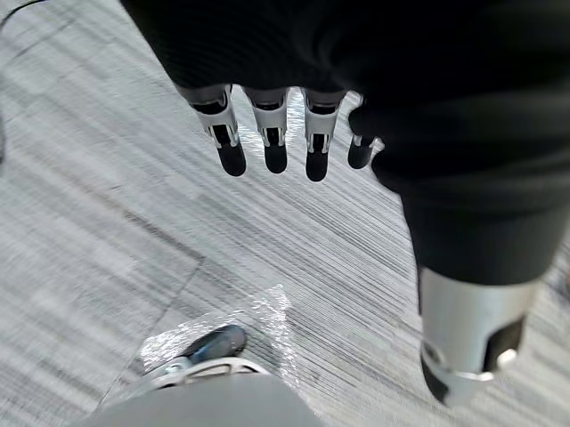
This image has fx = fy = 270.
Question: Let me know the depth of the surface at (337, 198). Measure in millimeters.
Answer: 630 millimetres

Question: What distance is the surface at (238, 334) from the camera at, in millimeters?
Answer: 530 millimetres

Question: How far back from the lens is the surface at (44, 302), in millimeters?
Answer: 507 millimetres

